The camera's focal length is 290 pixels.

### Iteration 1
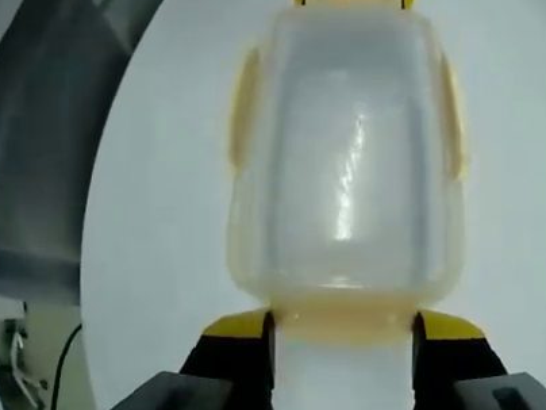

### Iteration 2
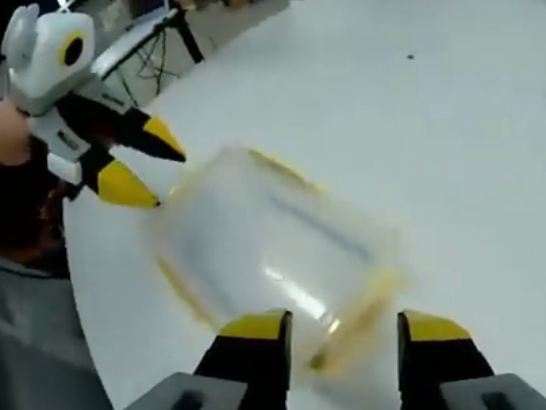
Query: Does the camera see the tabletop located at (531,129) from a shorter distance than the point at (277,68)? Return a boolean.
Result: true
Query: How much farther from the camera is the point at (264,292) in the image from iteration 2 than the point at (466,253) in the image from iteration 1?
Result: 6.4 cm
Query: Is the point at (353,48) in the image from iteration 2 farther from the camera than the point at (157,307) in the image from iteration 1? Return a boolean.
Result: true
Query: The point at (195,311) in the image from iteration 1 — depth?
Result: 20.2 cm
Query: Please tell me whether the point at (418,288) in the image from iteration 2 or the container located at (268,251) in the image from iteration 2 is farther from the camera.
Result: the container located at (268,251) in the image from iteration 2
